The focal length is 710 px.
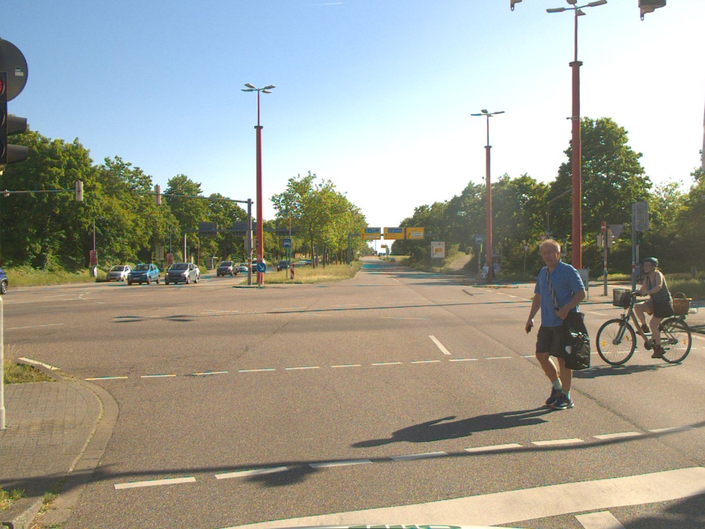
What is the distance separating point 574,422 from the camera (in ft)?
23.4

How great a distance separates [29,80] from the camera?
684cm

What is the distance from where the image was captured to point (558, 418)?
708 centimetres

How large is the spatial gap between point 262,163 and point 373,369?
3887 cm

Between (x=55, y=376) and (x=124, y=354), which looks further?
(x=124, y=354)

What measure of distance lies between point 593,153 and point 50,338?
5858 cm

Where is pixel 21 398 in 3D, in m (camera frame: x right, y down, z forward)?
(-3.86, 1.49, 8.40)

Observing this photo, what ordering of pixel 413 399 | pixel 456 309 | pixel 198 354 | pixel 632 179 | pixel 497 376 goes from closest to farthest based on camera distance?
pixel 413 399 → pixel 497 376 → pixel 198 354 → pixel 456 309 → pixel 632 179

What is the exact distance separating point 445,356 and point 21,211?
5880 centimetres

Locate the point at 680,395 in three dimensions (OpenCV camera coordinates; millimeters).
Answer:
(3952, 1505, 8491)

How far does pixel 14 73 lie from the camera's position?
6.78 meters

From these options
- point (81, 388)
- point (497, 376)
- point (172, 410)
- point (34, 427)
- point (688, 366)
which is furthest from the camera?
point (688, 366)

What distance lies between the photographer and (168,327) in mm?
16966

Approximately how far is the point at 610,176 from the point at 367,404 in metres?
63.3

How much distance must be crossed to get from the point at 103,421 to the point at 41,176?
204 ft

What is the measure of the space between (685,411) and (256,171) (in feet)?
139

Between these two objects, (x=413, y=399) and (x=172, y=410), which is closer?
(x=172, y=410)

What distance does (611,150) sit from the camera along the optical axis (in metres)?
63.9

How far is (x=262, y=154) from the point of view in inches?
1893

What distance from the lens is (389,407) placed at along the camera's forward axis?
26.0 feet

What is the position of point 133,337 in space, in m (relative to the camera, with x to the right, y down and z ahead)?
(-4.51, 1.43, 14.75)

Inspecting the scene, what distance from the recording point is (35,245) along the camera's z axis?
64318 mm

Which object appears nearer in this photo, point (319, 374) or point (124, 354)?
point (319, 374)
